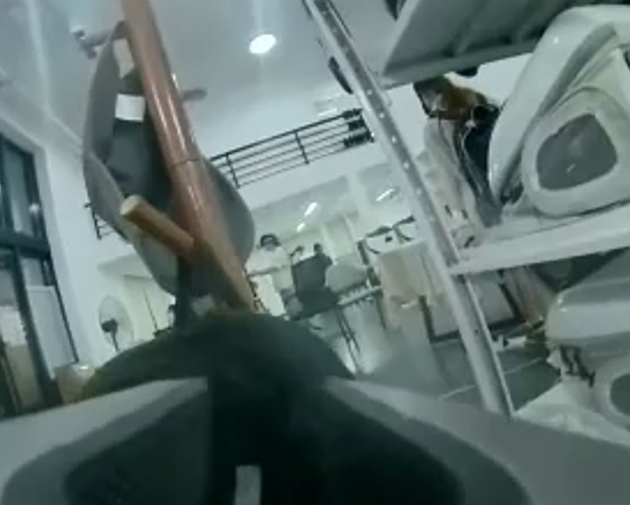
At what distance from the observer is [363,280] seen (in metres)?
3.691

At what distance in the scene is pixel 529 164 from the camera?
0.453 metres

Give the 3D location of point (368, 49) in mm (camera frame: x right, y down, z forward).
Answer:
(133, -457, 717)

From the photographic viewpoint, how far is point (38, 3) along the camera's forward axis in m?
2.705

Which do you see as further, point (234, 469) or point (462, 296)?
point (462, 296)

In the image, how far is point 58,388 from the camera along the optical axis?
3877mm

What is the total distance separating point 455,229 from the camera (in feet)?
2.241

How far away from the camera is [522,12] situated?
64.9cm

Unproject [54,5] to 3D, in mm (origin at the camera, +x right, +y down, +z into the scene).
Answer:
(-3107, -2985, 2861)

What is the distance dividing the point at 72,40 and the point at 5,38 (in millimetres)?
903

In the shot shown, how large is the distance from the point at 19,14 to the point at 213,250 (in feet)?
16.650

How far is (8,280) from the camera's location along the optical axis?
143.58 inches

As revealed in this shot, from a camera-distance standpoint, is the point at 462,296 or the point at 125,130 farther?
the point at 462,296

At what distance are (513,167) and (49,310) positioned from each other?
233.65 inches

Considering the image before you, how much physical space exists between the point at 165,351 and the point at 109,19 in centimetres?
507.8

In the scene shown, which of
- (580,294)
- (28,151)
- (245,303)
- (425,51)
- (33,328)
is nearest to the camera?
(245,303)

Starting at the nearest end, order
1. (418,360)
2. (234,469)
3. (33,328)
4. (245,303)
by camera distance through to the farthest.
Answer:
(234,469), (245,303), (418,360), (33,328)

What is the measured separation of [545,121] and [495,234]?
238 mm

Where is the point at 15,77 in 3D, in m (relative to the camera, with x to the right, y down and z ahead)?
(-4.190, -2.424, 3.420)

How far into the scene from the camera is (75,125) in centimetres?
491.9

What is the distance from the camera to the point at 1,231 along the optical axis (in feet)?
11.860

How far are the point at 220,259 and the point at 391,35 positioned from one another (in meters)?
0.564

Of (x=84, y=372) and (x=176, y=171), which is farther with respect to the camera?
(x=84, y=372)
